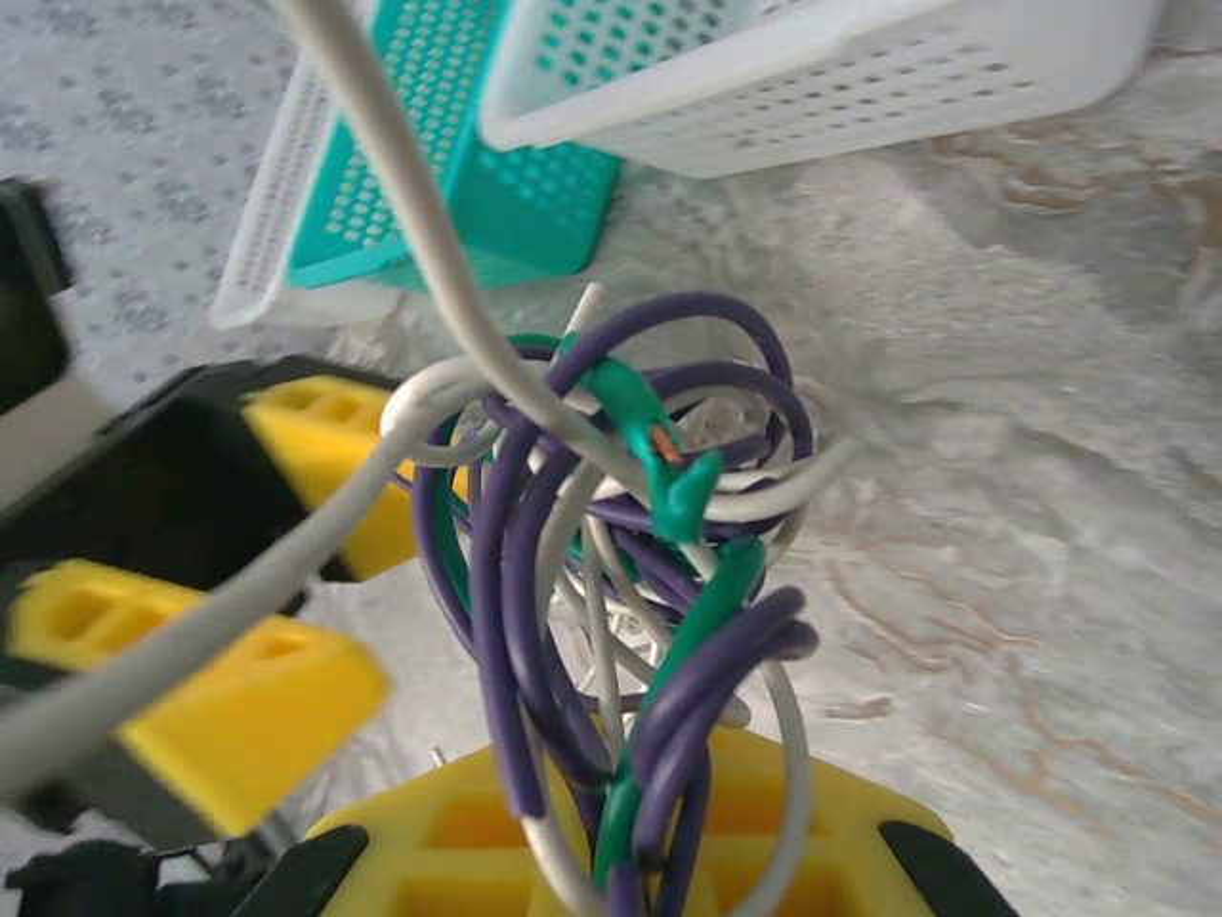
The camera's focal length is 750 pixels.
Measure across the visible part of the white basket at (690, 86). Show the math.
True size ≈ 23.8 cm
Opposite edges: (485, 88), (1116, 88)
Size in the image = 1116 − 485 = 631 px
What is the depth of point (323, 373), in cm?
18.8
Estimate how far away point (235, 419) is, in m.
0.18
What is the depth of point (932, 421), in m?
0.24
